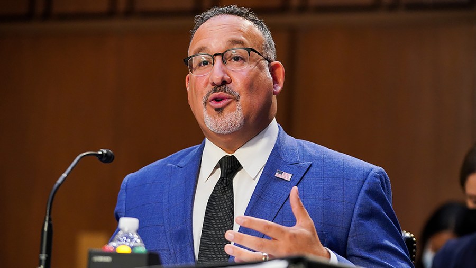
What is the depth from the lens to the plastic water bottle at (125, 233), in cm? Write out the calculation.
Edge pixels: (103, 249), (146, 249)
Physical size across the view ≈ 12.0 cm
Size in pixels = 146 - 103 = 43 px
Focal length ≈ 1290 px
Distance from the camera = focal length · physical size / size in pixels = 1290 · 12.0 / 43 = 360.0 cm
